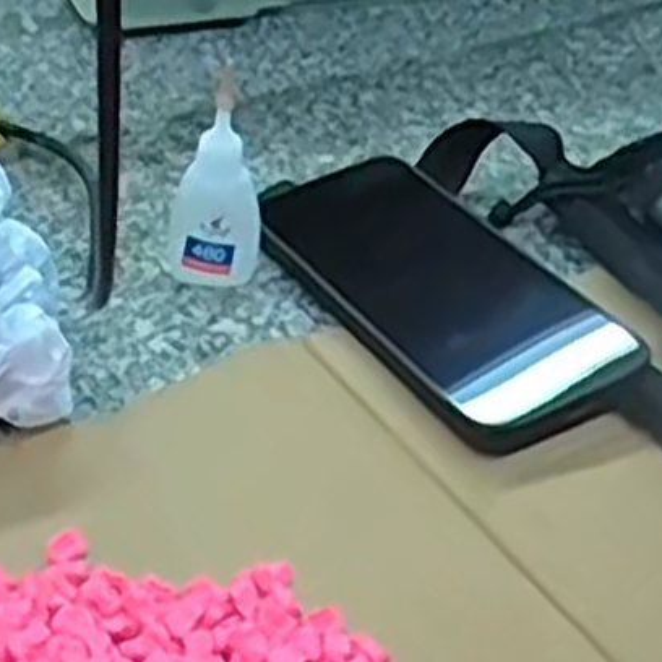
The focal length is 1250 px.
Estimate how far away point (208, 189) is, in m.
0.467
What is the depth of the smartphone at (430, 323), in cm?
48.1
